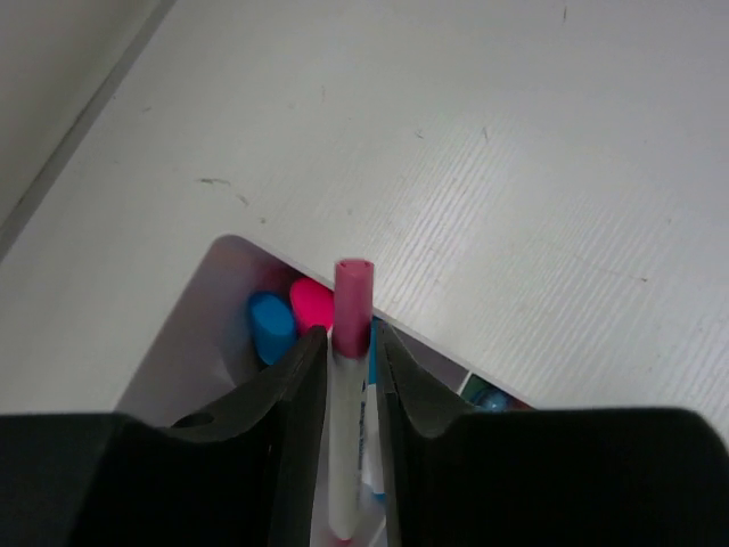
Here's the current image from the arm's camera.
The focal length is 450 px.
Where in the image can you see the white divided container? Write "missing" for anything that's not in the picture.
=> [188, 342]
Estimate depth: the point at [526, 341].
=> 10.0 inches.
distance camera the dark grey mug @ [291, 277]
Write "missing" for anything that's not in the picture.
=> missing
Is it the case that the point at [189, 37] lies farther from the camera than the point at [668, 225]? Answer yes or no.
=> Yes.
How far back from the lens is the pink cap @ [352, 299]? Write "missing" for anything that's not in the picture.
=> 5.3 inches.
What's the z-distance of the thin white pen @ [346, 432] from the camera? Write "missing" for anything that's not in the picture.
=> 6.0 inches.
